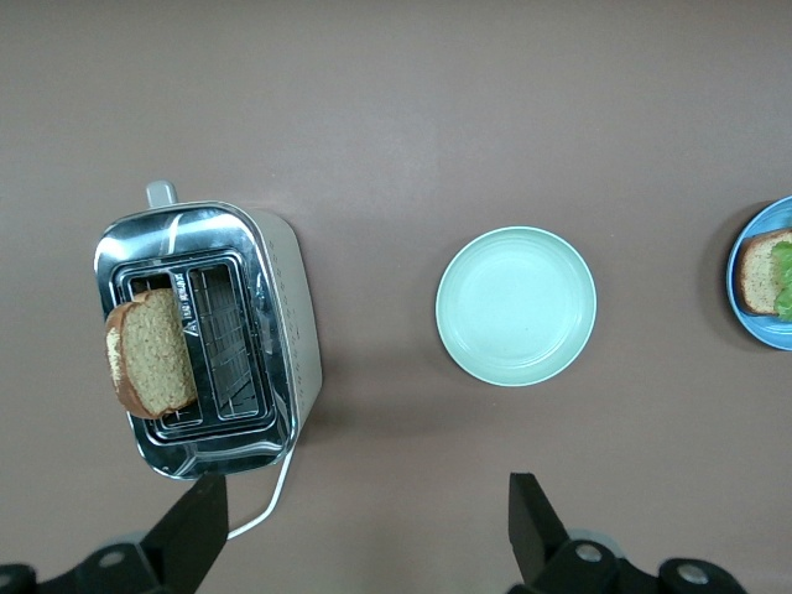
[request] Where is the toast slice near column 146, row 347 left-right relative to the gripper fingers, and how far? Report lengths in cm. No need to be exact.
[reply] About 20cm left.
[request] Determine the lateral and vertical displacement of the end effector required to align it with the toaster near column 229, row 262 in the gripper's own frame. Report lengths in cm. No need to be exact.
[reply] Move the gripper 14cm left and 7cm up.
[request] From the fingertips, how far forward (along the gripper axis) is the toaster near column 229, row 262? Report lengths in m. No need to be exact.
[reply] The toaster near column 229, row 262: 0.26m.
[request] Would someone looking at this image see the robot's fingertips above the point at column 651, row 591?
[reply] Yes.
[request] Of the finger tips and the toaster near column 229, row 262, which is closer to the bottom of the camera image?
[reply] The finger tips are nearer the bottom of the camera image than the toaster near column 229, row 262.
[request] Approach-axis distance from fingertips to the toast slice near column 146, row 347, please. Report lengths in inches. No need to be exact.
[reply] 9in or so.
